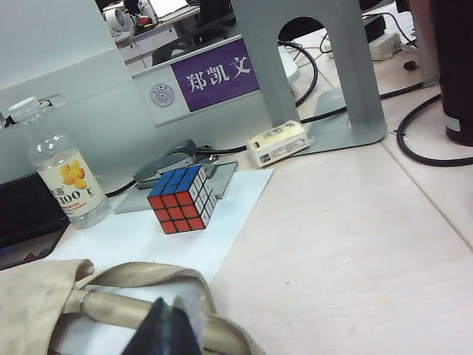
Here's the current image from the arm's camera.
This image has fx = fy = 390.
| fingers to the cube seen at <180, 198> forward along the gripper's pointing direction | 11.6 in |
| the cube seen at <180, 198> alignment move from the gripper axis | left 1.0 in and down 7.9 in |
